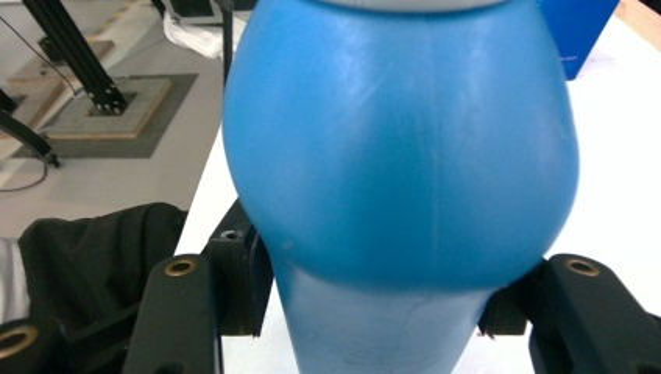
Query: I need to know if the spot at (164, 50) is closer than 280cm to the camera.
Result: yes
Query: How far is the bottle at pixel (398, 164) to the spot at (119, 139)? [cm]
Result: 164.2
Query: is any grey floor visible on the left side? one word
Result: Yes
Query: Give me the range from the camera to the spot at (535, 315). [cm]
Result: 7.4
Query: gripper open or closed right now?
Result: It's open, with the jaws spread apart on either side of the object.
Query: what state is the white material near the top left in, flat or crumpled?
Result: Crumpled
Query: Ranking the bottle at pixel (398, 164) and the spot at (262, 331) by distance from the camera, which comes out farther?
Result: spot at (262, 331)
